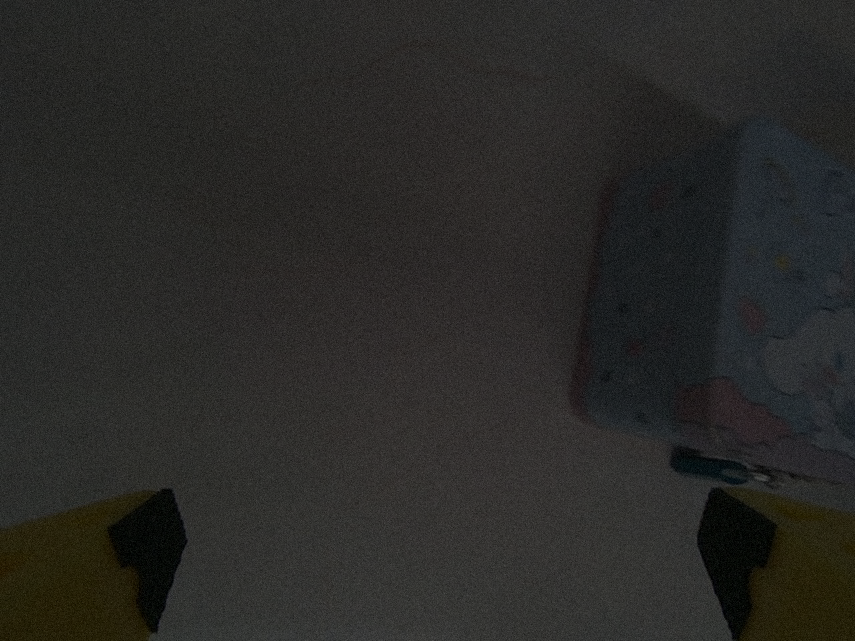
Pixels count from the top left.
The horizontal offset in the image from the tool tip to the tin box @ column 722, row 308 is 10.0 centimetres right.
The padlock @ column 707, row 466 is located 21.0 centimetres from the end effector's fingertips.
